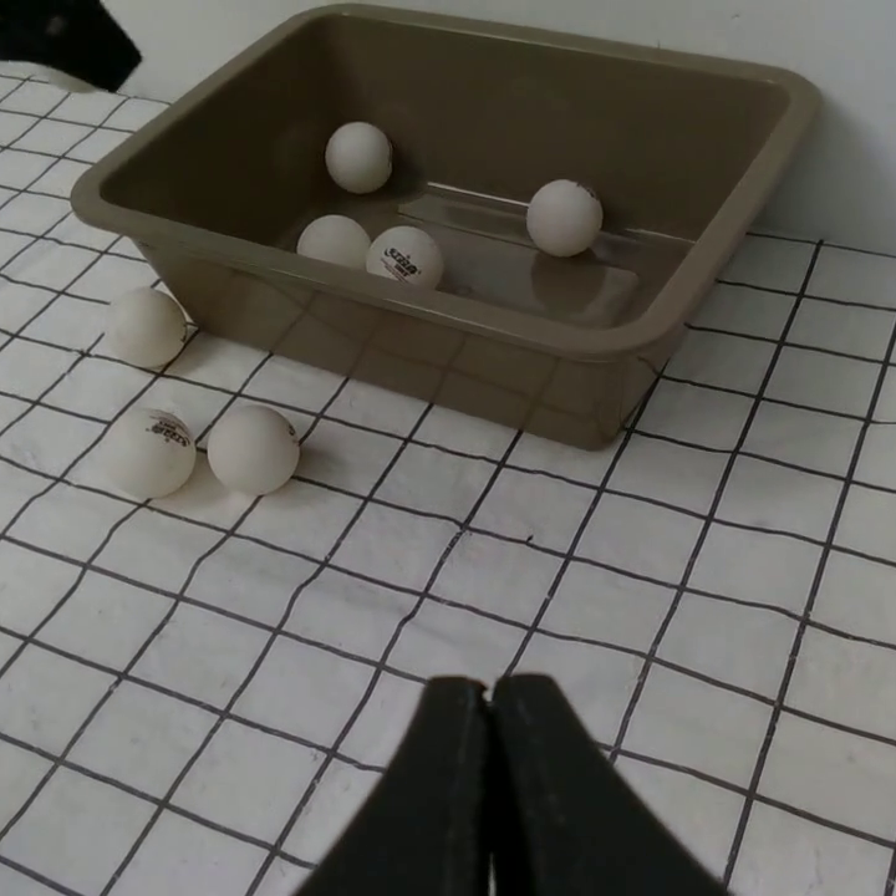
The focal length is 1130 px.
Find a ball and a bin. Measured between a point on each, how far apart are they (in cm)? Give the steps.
Ball: at (561, 213), depth ≈ 60.1 cm
Bin: at (512, 107), depth ≈ 63.0 cm
Gap in the image plane ≈ 7.0 cm
Depth gap = 63.0 - 60.1 = 2.9 cm
Total distance = √(gap in the image plane² + depth gap²) = √(7.0² + 2.9²) = 7.6 cm
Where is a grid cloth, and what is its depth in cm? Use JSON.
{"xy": [4, 682], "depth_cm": 46.4}
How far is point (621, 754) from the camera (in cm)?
40.9
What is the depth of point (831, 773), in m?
0.395
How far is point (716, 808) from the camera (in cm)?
39.1
